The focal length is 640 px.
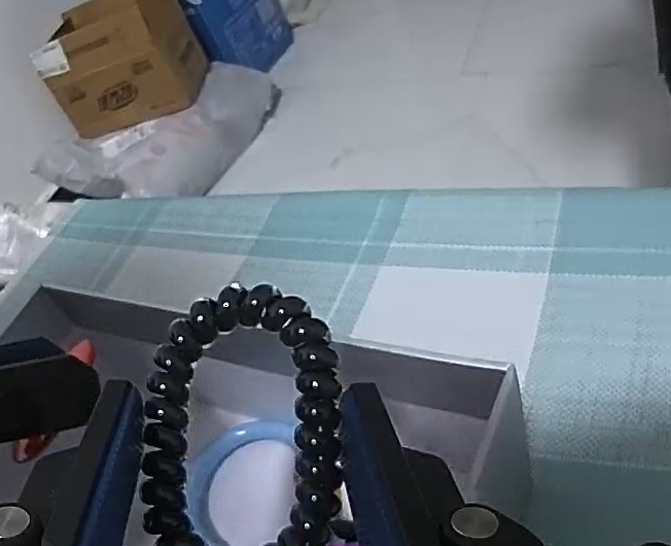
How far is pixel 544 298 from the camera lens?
0.738 feet

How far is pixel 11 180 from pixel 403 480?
1217 millimetres

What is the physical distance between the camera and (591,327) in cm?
20.8

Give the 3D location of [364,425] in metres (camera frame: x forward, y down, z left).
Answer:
(0.106, 0.026, -0.005)

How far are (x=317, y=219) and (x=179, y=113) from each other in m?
0.90

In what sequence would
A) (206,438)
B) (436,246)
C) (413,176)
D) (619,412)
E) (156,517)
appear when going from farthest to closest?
(413,176) → (436,246) → (206,438) → (619,412) → (156,517)

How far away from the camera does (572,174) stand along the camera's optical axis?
2.860 feet

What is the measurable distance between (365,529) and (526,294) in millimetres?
155

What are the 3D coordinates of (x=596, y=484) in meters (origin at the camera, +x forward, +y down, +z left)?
(0.170, 0.063, -0.079)

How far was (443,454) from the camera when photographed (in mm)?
177

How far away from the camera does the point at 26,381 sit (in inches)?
5.38

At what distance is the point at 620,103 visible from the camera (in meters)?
0.94

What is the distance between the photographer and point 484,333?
0.23 meters

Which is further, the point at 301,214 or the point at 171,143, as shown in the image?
the point at 171,143

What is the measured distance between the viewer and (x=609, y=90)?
3.158 feet

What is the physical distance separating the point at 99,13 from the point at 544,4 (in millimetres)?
911

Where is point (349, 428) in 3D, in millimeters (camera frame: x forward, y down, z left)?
(111, 28, -3)

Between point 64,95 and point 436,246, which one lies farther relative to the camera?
point 64,95

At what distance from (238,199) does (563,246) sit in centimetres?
17.4

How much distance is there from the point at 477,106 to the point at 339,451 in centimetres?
102.0

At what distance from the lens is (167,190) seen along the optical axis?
1.05 m

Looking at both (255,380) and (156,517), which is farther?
(255,380)

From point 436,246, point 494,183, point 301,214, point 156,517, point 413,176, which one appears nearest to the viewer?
point 156,517
